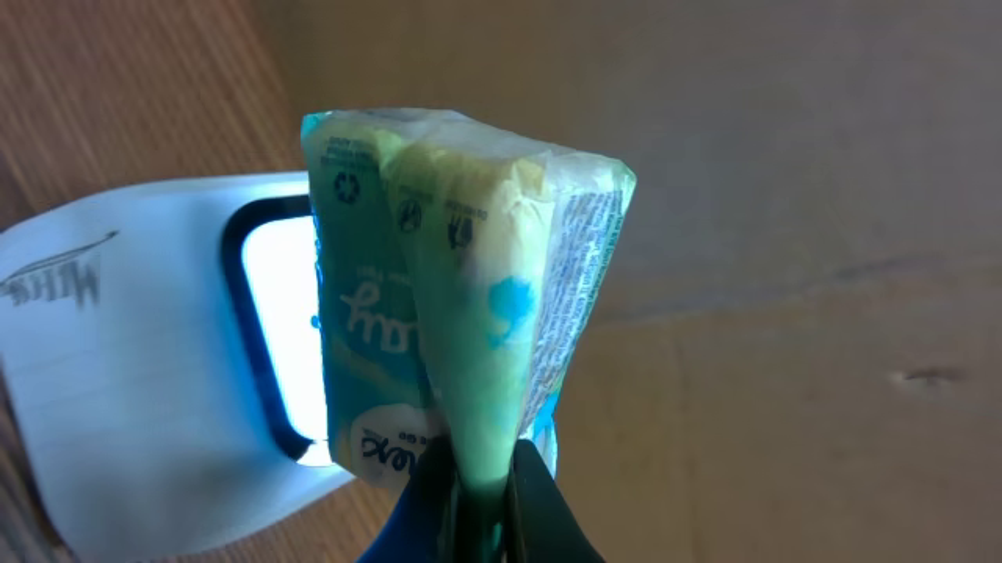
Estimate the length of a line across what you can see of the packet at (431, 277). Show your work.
Physical span ≈ 7.1 cm
Endpoints: (371, 480), (478, 122)
Apparent span = √((478 − 371)² + (480 − 122)²) = 374 px
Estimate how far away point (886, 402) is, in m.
0.195
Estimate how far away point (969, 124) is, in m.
0.163
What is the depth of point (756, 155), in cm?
18.9
